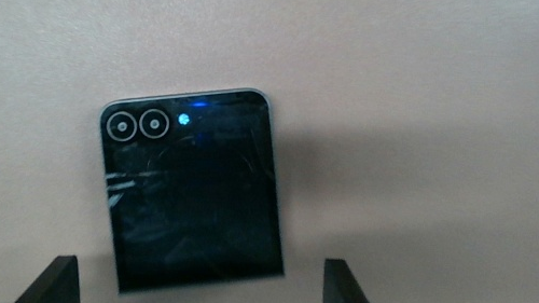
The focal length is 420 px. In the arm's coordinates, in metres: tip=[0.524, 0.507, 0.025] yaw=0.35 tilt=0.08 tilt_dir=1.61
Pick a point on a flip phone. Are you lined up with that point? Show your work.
Flip phone: at (192, 191)
Going straight down, the gripper lands at: (206, 248)
Error right in the image ≈ -0.006 m
Error up in the image ≈ 0.027 m
Image right, in the arm's axes = (cos(yaw), sin(yaw)) = (cos(0.35), sin(0.35)) = (0.939, 0.343)
Image up, in the arm's axes = (-sin(yaw), cos(yaw)) = (-0.343, 0.939)
Move = error right · image right + error up · image up = -0.006 · (0.939, 0.343) + 0.027 · (-0.343, 0.939) = (-0.015, 0.023) m
Goal = tip + move = (0.524, 0.507) + (-0.015, 0.023) = (0.509, 0.530) m
Length of the move = √((-0.015)² + 0.023²) = 0.027 m
Lined up (within 0.02 m)? 0.027 ≥ 0.02, so no
